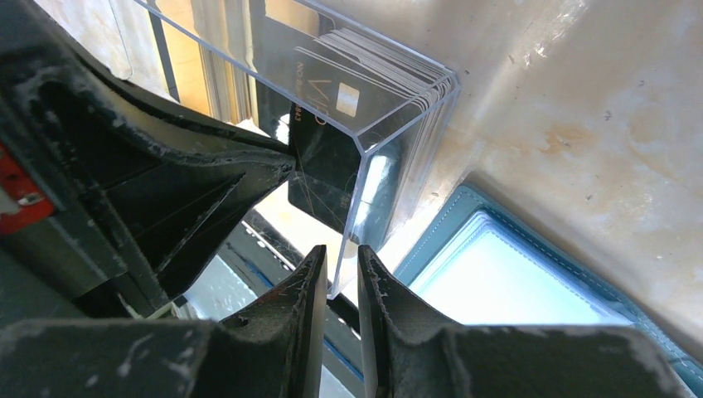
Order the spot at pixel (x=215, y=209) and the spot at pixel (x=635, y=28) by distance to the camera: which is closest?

The spot at pixel (x=635, y=28)

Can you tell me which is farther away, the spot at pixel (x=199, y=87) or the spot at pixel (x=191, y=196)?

The spot at pixel (x=199, y=87)

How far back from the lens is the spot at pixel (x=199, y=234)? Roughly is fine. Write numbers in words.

One hundred thirty-six millimetres

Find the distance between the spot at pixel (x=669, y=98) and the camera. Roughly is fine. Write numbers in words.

Ninety-nine millimetres

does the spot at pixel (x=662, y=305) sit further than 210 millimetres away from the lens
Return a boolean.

False

